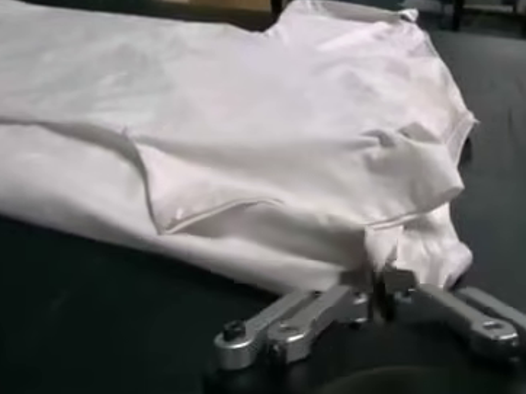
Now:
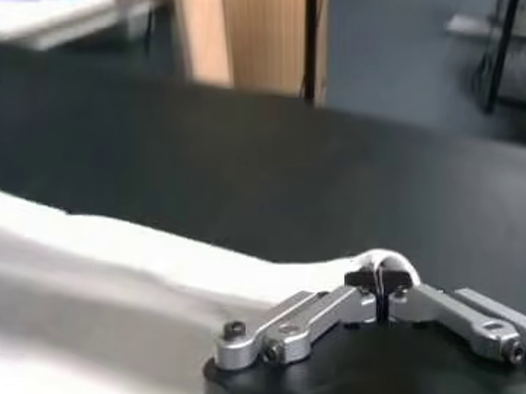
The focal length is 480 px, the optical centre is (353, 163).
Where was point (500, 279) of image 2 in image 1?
[490, 103]
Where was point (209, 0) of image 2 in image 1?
out of view
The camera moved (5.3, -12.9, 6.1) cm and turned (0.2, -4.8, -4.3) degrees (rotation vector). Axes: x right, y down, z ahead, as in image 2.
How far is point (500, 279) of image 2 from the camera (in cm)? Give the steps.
In image 1: (490, 103)
Lens distortion: small
Without the rotation = (490, 103) rotated by (-0.2, 4.8, 4.3) degrees = (539, 115)
Disparity in y = 115 - 279 = -164 px
Pixels from centre = 115 - 163 = -48 px
Depth = (focal length × move down - pixels from centre × move ahead) / disparity = (480 × (-12.9) - (-48) × 6.1) / (-164) = (-6192 - (-292.8)) / (-164) = -5899.2 / (-164) = 36.0 cm
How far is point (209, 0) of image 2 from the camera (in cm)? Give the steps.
In image 1: out of view, so can't triangulate
Depth by eye ≈ 134.1 cm
